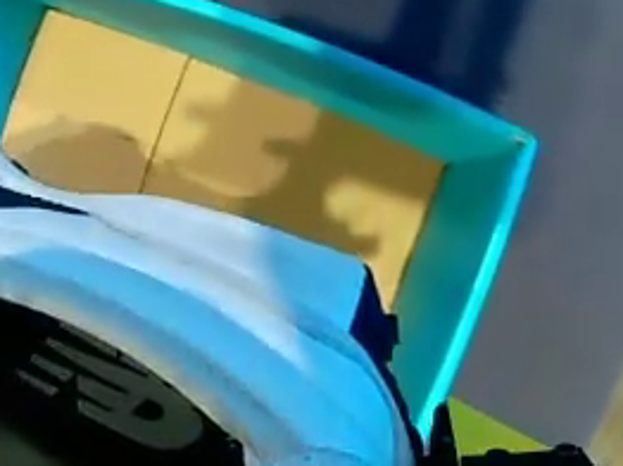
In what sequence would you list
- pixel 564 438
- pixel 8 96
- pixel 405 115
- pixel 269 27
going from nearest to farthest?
pixel 269 27, pixel 405 115, pixel 8 96, pixel 564 438

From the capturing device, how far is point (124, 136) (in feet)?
1.198

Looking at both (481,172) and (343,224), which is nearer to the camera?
(481,172)

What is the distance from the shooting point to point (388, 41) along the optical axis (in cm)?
36.2

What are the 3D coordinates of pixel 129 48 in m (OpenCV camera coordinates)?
(-0.147, -0.139, 0.357)

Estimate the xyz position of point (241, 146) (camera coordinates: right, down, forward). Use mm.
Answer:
(-53, -63, 366)

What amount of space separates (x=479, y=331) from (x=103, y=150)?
1.088 ft

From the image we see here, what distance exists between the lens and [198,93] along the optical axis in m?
0.362

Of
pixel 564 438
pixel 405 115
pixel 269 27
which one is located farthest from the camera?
pixel 564 438

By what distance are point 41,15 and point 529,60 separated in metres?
0.410

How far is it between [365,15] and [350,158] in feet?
0.368

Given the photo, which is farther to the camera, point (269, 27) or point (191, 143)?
point (191, 143)

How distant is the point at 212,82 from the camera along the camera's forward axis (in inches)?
14.20

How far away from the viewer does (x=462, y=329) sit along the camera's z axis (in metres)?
0.242

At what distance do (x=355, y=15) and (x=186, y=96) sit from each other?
0.466 ft

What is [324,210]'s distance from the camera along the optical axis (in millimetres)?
372

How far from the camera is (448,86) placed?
366mm

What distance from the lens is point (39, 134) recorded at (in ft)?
1.196

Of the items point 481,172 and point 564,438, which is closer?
point 481,172

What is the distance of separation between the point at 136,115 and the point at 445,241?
0.245 meters

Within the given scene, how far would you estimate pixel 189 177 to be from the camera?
0.369 metres

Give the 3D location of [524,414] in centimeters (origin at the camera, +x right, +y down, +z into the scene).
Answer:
(18.3, 16.6, 39.9)

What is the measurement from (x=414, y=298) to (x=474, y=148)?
0.109 m
